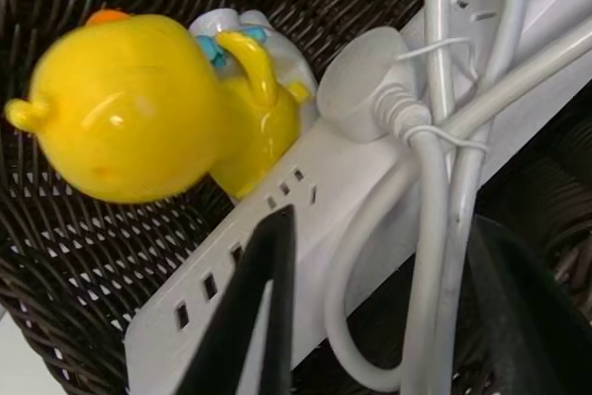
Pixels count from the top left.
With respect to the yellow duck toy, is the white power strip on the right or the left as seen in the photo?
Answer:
Right
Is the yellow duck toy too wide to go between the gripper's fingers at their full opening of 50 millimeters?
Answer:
Yes
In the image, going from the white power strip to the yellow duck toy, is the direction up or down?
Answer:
Up
